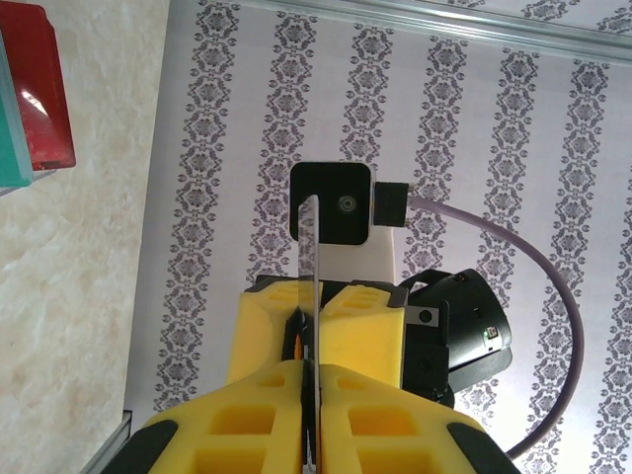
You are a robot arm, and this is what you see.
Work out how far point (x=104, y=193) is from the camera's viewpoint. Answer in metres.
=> 0.47 m
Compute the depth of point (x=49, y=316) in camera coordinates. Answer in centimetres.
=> 38 cm
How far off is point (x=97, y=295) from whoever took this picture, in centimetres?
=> 48 cm
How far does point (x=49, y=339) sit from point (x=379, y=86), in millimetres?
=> 606 mm
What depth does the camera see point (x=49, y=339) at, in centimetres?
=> 39 cm
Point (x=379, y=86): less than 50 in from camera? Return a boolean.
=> true
